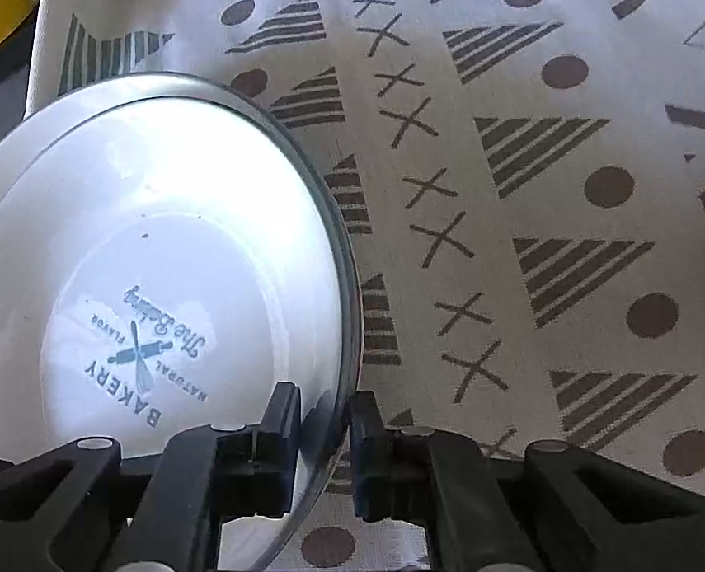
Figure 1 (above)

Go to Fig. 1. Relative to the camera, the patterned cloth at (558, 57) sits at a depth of 20.5cm.
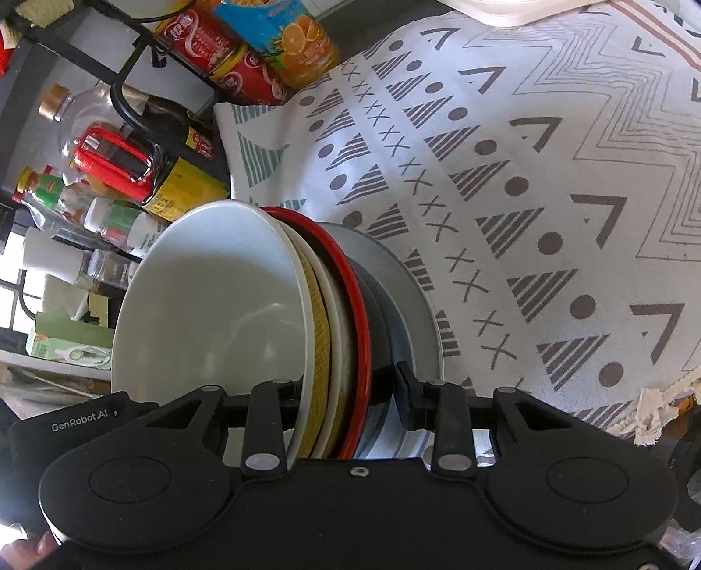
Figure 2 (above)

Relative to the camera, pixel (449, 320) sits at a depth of 19.7cm.
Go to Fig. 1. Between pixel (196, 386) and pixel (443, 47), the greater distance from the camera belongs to pixel (443, 47).
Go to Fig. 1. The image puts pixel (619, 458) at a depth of 17.0cm.
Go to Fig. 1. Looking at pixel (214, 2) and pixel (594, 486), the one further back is pixel (214, 2).
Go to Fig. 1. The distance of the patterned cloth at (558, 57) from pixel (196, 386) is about 17.0cm.
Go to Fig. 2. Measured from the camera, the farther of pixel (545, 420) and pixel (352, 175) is pixel (352, 175).
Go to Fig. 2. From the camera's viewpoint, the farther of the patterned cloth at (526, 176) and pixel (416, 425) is the patterned cloth at (526, 176).
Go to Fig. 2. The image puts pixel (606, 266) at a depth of 15.8cm.
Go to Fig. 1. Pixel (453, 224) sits 20.2cm from the camera.
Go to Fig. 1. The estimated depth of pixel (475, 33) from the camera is 21.7cm.
